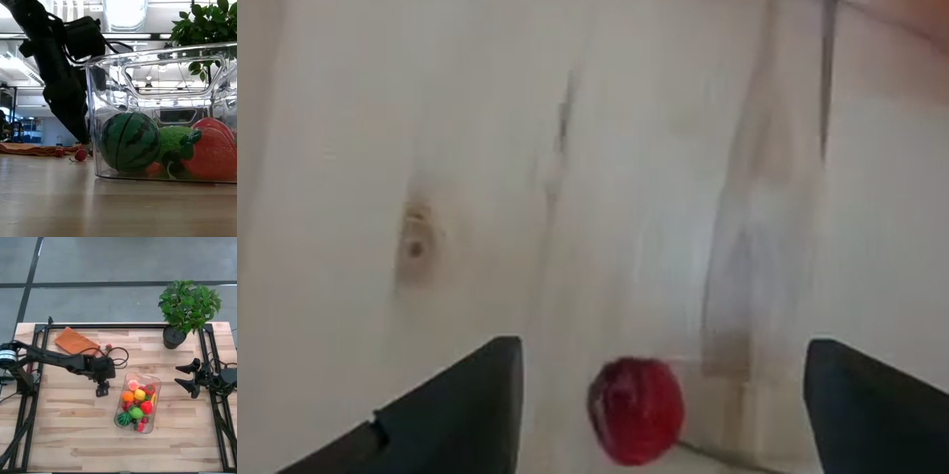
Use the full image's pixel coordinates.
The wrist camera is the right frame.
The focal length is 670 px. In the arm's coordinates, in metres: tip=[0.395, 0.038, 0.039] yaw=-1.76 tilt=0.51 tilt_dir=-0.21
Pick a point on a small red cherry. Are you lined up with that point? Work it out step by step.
Small red cherry: at (640, 411)
Going straight down, the gripper lands at: (659, 365)
Offset right in the picture ≈ -0.003 m
Offset up in the picture ≈ -0.009 m
Picture right, in the arm's axes = (cos(yaw), sin(yaw)) = (cos(-1.76), sin(-1.76)) = (-0.188, -0.982)
Picture up, in the arm's axes = (-sin(yaw), cos(yaw)) = (0.982, -0.188)
Move = offset right × picture right + offset up × picture up = -0.003 × (-0.188, -0.982) + (-0.009) × (0.982, -0.188) = (-0.008, 0.005) m
New position = tip + move = (0.395, 0.038) + (-0.008, 0.005) = (0.387, 0.043) m
Length of the move = √((-0.008)² + 0.005²) = 0.009 m
Lined up (within 0.02 m)? 0.009 < 0.02, so yes
